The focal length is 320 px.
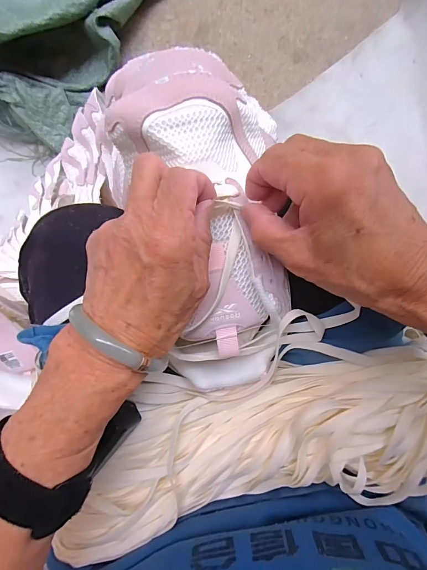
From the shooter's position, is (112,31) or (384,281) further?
(112,31)

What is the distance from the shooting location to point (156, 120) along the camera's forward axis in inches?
8.02

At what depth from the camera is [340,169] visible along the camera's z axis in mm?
148

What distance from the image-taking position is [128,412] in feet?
0.771

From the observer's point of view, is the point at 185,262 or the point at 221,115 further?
the point at 221,115

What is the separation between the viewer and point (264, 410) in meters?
0.264

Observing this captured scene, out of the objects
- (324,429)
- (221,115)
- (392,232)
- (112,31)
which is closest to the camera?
(392,232)

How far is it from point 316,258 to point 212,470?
19.3 centimetres

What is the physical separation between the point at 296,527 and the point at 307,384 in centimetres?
9.7

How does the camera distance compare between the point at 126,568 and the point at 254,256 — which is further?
the point at 126,568

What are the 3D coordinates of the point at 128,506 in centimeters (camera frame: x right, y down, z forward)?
(-6.9, 17.8, 25.6)

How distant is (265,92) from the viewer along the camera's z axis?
26.18 inches

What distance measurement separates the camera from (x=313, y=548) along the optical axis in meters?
0.203

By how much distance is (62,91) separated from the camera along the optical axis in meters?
0.551

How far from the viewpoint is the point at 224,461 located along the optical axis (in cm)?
25.8

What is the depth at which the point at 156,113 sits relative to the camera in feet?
0.669

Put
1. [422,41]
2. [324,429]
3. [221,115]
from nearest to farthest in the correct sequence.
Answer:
[221,115] < [324,429] < [422,41]

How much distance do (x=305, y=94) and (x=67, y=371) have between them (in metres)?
0.715

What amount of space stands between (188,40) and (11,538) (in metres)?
0.802

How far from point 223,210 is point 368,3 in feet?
2.478

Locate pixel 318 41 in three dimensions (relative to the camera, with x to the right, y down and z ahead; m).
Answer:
(0.217, -0.501, 0.656)

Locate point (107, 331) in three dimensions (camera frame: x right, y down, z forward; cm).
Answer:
(-5.8, 2.5, 17.3)

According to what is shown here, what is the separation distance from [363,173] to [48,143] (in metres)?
0.591
